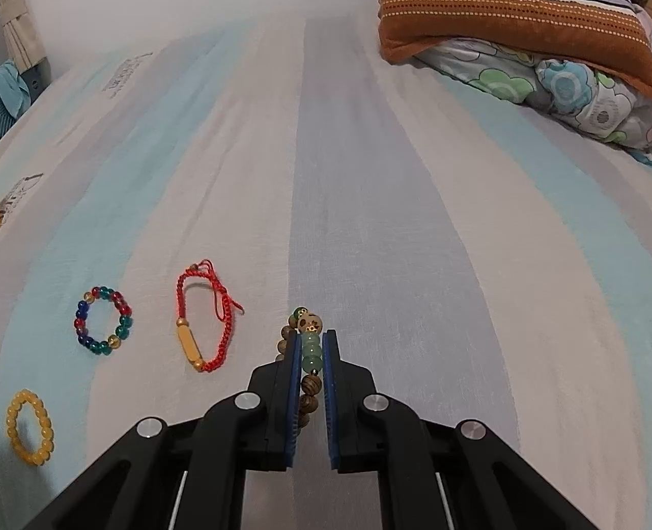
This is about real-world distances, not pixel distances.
The estimated distance from the point at (x=506, y=281) to the point at (x=569, y=336) is 7.6 cm.
The estimated distance from the point at (x=229, y=289) to the point at (x=523, y=379) is 22.6 cm.
The estimated distance from the point at (x=349, y=522) to the point at (x=257, y=249) is 21.0 cm.
From the lens, the point at (x=101, y=209) is about 29.5 cm away.
In this image, the depth of the point at (x=229, y=289) is roughly 22.6 cm.
Checking the point at (x=523, y=379) against the point at (x=506, y=281), the farther from the camera turns out to be the point at (x=506, y=281).
